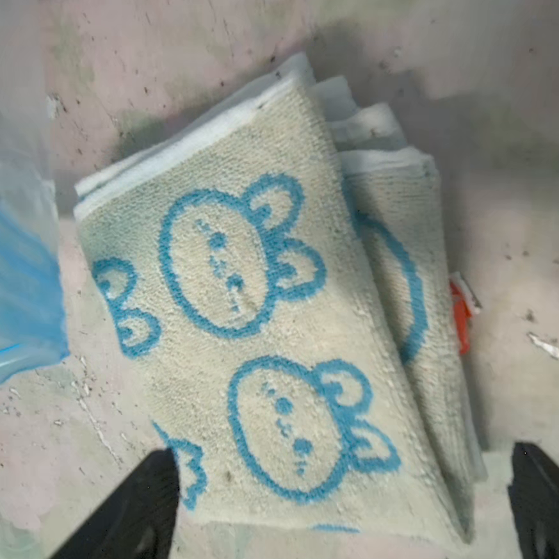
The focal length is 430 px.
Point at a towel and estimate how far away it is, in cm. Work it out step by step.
Location: (218, 232)
Edges: (188, 132), (319, 527)
Span in the image = sqrt((319 - 188)^2 + (527 - 132)^2) = 416 px
Actual span: about 14.0 cm
Distance from the camera = focal length * actual span / span in the image = 430 * 14.0 / 416 = 14.5 cm
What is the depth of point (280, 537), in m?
0.204
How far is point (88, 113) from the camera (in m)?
0.197
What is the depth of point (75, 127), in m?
0.202
